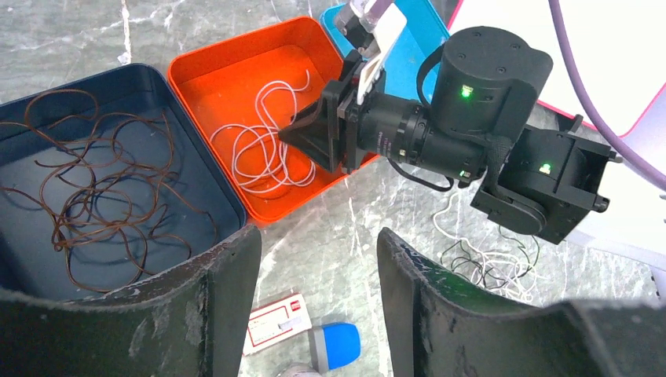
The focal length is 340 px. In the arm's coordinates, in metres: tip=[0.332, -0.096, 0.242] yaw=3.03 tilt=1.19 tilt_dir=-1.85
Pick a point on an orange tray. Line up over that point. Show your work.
Orange tray: pixel (221, 74)
Going straight down, the gripper lands at: (241, 260)
Gap right in the image ≈ -0.042 m
Gap up in the image ≈ 0.210 m
Image right, in the arm's axes = (cos(yaw), sin(yaw)) = (cos(3.03), sin(3.03)) = (-0.994, 0.111)
Image up, in the arm's axes = (-sin(yaw), cos(yaw)) = (-0.111, -0.994)
Move = gap right × image right + gap up × image up = -0.042 × (-0.994, 0.111) + 0.210 × (-0.111, -0.994) = (0.018, -0.213) m
Target = tip + move = (0.332, -0.096) + (0.018, -0.213) = (0.350, -0.309) m
Distance to move = √(0.018² + (-0.213)²) = 0.214 m
Lined up already (within 0.02 m)? 0.214 ≥ 0.02, so no
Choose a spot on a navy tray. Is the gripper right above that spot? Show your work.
Navy tray: pixel (130, 89)
Going straight down, the gripper lands at: (241, 260)
Gap right in the image ≈ -0.125 m
Gap up in the image ≈ 0.161 m
Image right, in the arm's axes = (cos(yaw), sin(yaw)) = (cos(3.03), sin(3.03)) = (-0.994, 0.111)
Image up, in the arm's axes = (-sin(yaw), cos(yaw)) = (-0.111, -0.994)
Move = gap right × image right + gap up × image up = -0.125 × (-0.994, 0.111) + 0.161 × (-0.111, -0.994) = (0.106, -0.174) m
Target = tip + move = (0.332, -0.096) + (0.106, -0.174) = (0.438, -0.270) m
Distance to move = √(0.106² + (-0.174)²) = 0.204 m
Lined up (within 0.02 m)? 0.204 ≥ 0.02, so no
